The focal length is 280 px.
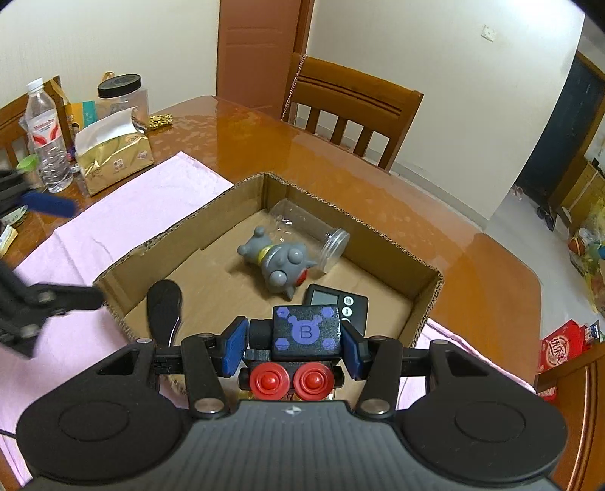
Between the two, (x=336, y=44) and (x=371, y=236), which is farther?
(x=336, y=44)

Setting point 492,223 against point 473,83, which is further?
point 492,223

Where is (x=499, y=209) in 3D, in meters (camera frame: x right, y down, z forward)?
(1.805, -0.431, 1.950)

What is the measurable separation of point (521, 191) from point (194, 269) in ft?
11.334

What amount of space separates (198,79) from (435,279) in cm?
153.0

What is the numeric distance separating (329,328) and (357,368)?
0.102ft

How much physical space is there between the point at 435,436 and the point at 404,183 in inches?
21.03

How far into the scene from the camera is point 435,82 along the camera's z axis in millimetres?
1375

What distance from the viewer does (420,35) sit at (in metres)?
1.212

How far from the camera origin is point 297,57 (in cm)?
65.6

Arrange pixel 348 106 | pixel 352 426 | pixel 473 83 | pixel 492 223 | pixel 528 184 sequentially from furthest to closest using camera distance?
1. pixel 528 184
2. pixel 492 223
3. pixel 473 83
4. pixel 348 106
5. pixel 352 426

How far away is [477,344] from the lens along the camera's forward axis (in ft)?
0.996

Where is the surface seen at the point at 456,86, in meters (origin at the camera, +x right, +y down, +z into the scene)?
(1.030, -1.088, 1.303)

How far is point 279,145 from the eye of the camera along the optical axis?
1.725 ft

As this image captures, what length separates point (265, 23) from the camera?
1.335m

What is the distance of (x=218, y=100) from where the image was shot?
65.8cm

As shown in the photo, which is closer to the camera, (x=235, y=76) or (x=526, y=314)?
(x=526, y=314)

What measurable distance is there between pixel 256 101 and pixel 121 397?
2090 mm

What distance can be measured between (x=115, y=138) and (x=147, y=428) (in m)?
0.501

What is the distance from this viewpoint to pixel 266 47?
149.5 centimetres

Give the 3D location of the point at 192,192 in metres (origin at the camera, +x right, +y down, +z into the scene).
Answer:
(-0.155, -0.103, 0.406)

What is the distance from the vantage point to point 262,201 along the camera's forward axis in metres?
0.373

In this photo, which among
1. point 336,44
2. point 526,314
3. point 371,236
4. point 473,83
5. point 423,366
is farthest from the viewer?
point 336,44
